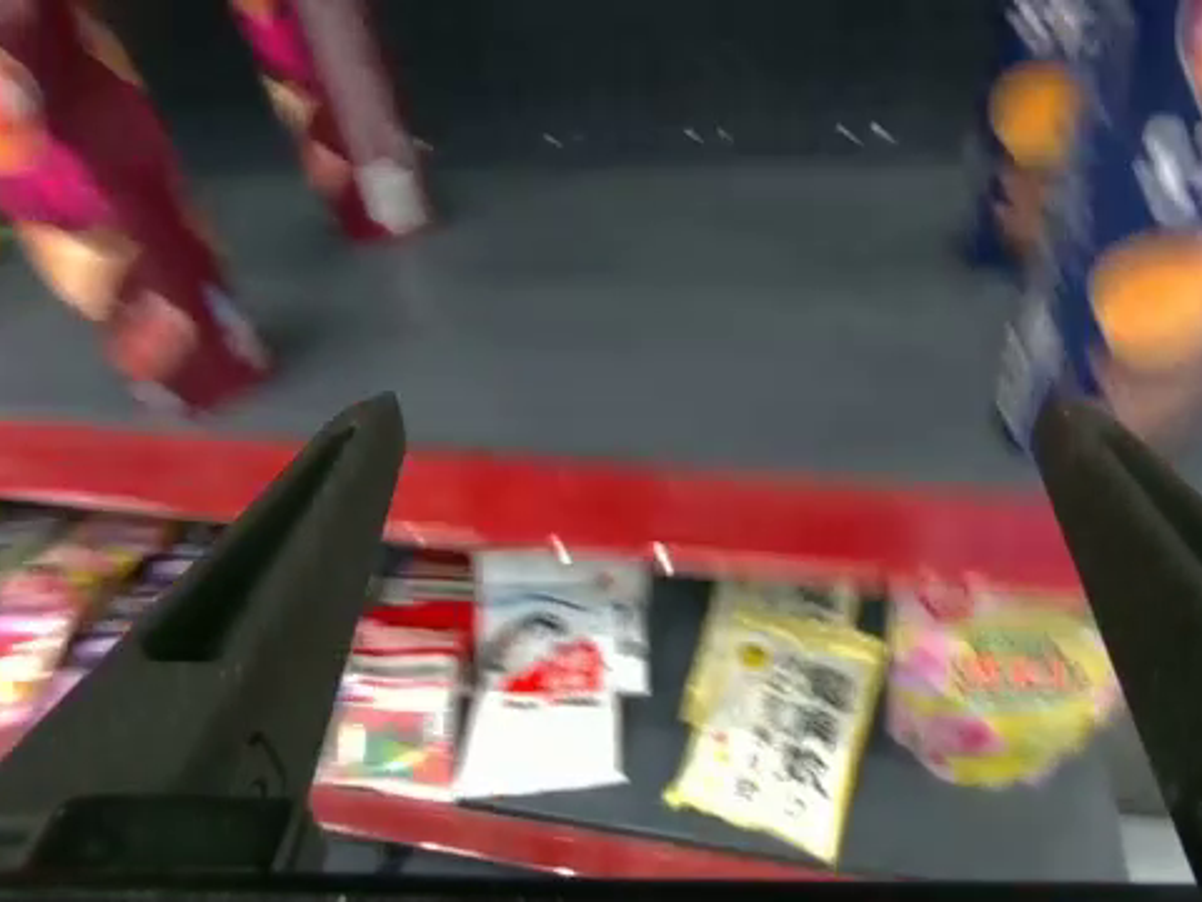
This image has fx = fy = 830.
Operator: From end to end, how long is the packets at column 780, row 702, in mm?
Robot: approximately 184 mm
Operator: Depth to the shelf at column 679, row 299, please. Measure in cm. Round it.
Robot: approximately 43 cm
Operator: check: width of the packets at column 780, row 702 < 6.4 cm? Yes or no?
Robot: no
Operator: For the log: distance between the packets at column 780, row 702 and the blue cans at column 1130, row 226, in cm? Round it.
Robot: approximately 53 cm
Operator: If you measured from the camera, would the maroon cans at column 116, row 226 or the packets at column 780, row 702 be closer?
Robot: the maroon cans
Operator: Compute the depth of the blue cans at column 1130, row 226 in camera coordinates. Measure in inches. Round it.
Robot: approximately 9 in
